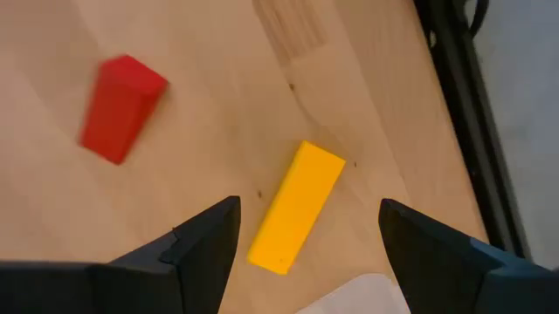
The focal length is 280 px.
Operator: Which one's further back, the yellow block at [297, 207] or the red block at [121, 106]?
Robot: the yellow block
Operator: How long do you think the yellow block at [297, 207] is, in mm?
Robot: 94 mm
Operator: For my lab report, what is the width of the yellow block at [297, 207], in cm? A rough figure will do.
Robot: 3 cm
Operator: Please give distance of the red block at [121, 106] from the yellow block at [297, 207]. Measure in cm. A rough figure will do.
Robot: 13 cm
